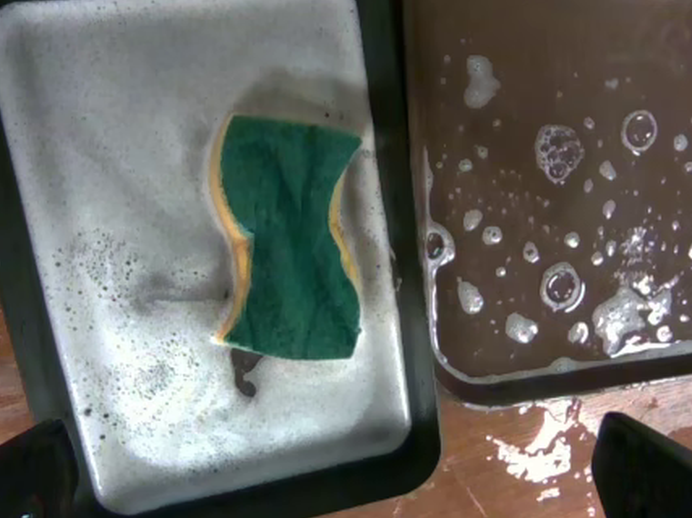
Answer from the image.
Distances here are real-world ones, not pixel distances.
How far apart, point to point, are pixel (89,423) and pixel (217,106)? Approximately 0.175 metres.
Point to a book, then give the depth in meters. Can't see any book.
